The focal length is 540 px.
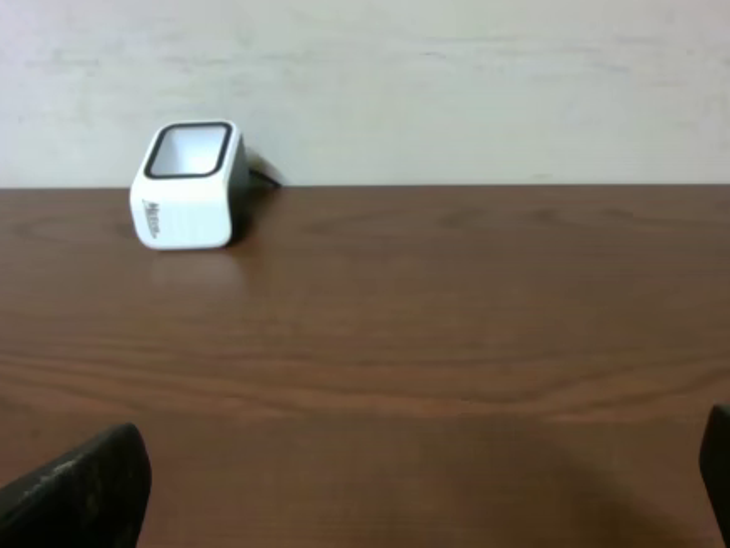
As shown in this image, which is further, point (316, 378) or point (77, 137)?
point (77, 137)

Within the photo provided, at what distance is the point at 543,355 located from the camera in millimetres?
352

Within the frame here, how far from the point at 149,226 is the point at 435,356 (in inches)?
11.65

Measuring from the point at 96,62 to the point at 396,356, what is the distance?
18.56 inches

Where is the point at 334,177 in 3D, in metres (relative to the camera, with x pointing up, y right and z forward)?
(0.110, -0.032, 0.624)

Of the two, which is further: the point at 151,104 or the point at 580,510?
the point at 151,104

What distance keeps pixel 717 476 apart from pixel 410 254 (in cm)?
39.3

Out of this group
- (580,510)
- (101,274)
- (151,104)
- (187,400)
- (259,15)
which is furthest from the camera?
(151,104)

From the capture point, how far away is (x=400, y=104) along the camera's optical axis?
0.568 metres

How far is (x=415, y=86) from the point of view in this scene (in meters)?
0.555

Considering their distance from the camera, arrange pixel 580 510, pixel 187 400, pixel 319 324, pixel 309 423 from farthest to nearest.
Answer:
1. pixel 319 324
2. pixel 187 400
3. pixel 309 423
4. pixel 580 510

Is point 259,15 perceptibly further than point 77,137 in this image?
No

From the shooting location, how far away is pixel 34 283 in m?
0.489

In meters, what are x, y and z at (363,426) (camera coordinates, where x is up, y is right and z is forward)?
(-0.089, 0.000, 0.317)

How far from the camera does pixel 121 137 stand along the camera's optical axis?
2.087ft

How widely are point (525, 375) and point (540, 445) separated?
57 millimetres

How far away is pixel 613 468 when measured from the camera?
0.897 feet

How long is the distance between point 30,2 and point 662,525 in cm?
69.9

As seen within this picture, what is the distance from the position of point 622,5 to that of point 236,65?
0.387 metres

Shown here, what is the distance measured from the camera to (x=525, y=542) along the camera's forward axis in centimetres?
24.6

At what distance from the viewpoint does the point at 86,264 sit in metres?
0.508

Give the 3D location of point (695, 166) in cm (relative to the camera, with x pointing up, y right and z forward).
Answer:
(11.7, 35.9, 55.4)

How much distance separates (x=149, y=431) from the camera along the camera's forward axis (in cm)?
33.1
